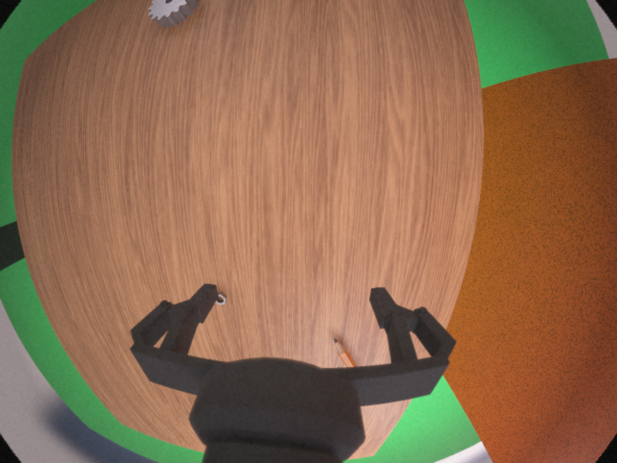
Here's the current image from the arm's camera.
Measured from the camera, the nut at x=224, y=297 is 6.9 in away.
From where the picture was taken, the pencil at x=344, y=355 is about 7.6 in away.
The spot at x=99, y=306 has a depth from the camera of 7.1 in.
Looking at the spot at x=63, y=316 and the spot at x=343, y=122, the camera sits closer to the spot at x=343, y=122.
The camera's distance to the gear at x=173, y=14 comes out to 3.9 in.
